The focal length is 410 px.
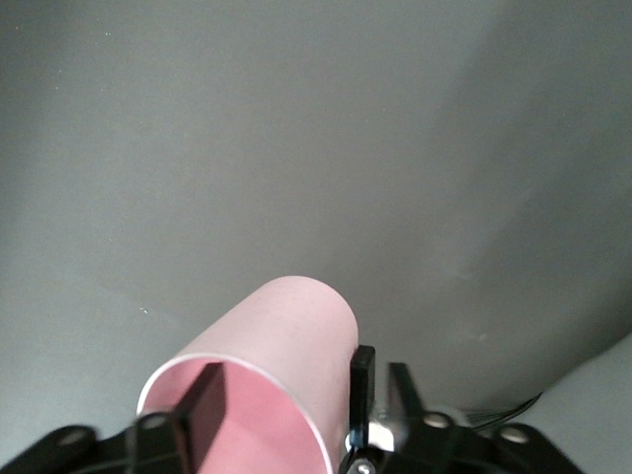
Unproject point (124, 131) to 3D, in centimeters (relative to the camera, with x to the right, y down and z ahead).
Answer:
(-25.9, -14.2, 55.2)

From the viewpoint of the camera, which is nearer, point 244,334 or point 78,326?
point 244,334

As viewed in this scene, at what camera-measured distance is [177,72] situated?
1.694 feet

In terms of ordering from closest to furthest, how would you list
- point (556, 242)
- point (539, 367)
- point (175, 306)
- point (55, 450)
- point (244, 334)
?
1. point (55, 450)
2. point (244, 334)
3. point (556, 242)
4. point (175, 306)
5. point (539, 367)

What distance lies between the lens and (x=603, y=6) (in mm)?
467

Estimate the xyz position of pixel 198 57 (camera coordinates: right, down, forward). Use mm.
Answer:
(-145, -223, 507)

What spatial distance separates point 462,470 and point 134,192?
59.2 centimetres

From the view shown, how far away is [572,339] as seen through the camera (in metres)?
0.709

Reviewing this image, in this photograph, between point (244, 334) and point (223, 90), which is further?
point (223, 90)

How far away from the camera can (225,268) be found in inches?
25.75

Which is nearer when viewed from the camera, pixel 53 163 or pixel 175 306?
pixel 53 163

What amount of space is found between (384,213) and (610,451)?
0.543 metres

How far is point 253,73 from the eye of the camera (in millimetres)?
515

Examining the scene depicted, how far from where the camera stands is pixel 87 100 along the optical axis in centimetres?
53.3

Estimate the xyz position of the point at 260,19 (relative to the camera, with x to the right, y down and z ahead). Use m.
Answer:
(-0.066, -0.259, 0.485)

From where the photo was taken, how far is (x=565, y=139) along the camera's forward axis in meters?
0.542

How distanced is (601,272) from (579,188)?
0.165 m

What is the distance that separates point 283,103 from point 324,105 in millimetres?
53

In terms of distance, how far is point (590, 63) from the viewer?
0.497 meters

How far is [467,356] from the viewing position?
73.3 cm

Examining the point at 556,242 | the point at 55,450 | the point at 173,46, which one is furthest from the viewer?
the point at 556,242

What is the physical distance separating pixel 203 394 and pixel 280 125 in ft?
1.499

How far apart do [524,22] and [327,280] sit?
0.439m
